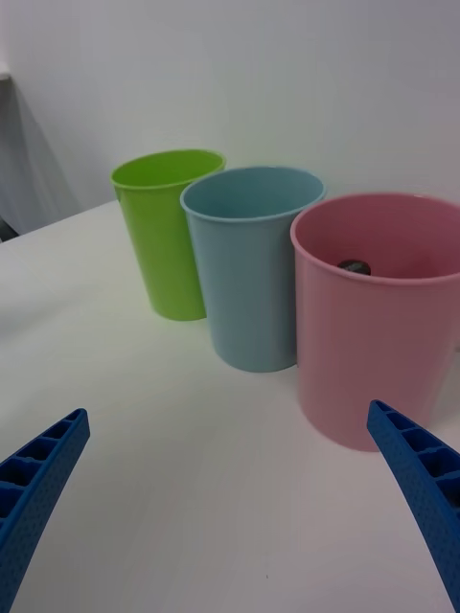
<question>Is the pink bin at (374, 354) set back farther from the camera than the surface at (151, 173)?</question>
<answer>No</answer>
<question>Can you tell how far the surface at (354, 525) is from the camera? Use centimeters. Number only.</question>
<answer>34.4</answer>
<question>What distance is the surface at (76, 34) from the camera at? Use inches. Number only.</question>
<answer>35.1</answer>
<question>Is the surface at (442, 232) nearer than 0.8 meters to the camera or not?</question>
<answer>Yes</answer>
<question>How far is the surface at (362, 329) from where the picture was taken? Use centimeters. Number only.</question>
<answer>30.0</answer>
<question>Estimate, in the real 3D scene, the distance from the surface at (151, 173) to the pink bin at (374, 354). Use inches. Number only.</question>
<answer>17.6</answer>
